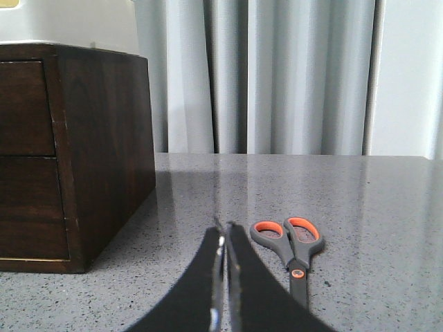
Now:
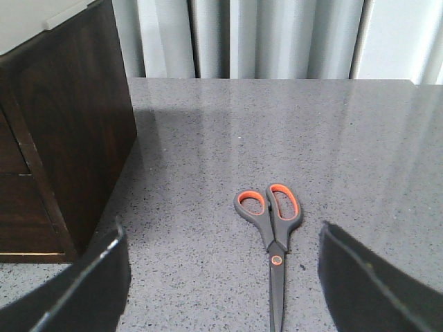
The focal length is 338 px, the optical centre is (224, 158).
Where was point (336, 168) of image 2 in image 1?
[357, 211]
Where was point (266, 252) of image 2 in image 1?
[286, 271]
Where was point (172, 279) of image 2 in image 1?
hidden
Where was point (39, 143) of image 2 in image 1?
[70, 124]
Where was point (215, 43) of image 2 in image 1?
[234, 122]
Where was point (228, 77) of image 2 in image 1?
[245, 152]
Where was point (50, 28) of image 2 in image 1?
[96, 47]
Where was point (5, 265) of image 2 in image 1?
[5, 274]
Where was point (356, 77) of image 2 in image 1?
[369, 154]
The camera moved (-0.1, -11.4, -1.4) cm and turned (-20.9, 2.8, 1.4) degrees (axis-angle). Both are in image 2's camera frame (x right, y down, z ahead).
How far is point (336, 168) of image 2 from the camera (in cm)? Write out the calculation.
In image 1: (357, 211)
Lens distortion: small
With the camera's turn undone = (357, 211) rotated by (20.9, -2.8, -1.4) degrees = (339, 83)
Disparity in y = 83 − 168 = -85 px
Pixels from centre = 83 − 158 = -75 px
Depth = (focal length × move down − pixels from centre × move ahead) / disparity = (338 × (-11.4) − (-75) × (-1.4)) / (-85) = (-3853.2 − 105) / (-85) = -3958.2 / (-85) = 46.6 cm
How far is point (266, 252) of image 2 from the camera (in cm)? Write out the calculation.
In image 1: (286, 271)
Lens distortion: small
With the camera's turn undone = (286, 271) rotated by (20.9, -2.8, -1.4) degrees = (267, 142)
Disparity in y = 142 − 252 = -110 px
Pixels from centre = 142 − 158 = -16 px
Depth = (focal length × move down − pixels from centre × move ahead) / disparity = (338 × (-11.4) − (-16) × (-1.4)) / (-110) = (-3853.2 − 22.4) / (-110) = -3875.6 / (-110) = 35.2 cm
